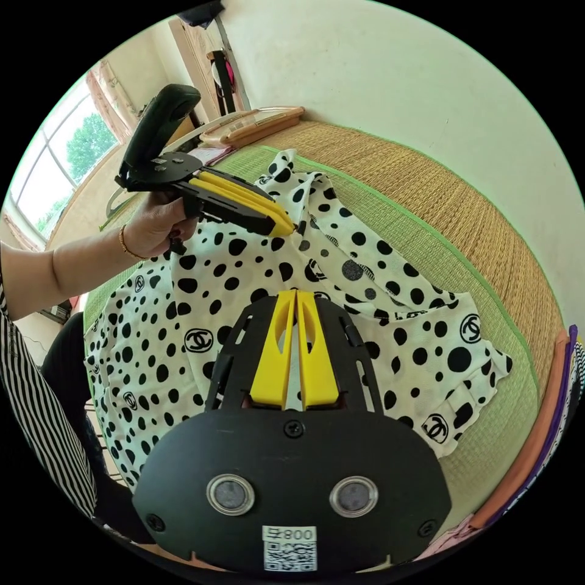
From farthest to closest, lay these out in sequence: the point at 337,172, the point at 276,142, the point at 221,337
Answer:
1. the point at 276,142
2. the point at 337,172
3. the point at 221,337

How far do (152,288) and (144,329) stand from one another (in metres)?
0.092

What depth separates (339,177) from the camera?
333 mm

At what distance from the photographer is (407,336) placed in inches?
7.45

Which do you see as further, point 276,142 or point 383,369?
point 276,142

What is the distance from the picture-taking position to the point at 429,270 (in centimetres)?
22.2

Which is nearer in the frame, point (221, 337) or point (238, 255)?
point (221, 337)

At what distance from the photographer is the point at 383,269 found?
0.759 ft

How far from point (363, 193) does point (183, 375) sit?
0.474m

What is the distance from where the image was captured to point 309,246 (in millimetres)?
267

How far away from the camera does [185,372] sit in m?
0.222

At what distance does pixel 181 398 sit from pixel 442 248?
50.3 cm

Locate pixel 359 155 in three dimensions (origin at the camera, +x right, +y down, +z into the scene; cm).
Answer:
(19.0, -40.3, 36.9)

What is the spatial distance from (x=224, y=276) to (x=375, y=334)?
248mm

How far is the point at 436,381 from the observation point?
0.163 meters

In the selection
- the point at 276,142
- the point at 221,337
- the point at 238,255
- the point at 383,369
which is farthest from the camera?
the point at 276,142

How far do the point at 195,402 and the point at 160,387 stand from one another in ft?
0.266

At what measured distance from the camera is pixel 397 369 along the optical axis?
182mm

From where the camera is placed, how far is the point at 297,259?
251 millimetres

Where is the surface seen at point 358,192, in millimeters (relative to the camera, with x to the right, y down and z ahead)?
(137, -217, 305)

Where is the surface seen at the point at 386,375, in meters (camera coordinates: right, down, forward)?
(0.116, 0.099, 0.181)

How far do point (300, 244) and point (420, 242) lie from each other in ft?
0.691

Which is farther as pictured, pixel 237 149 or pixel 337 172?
pixel 237 149
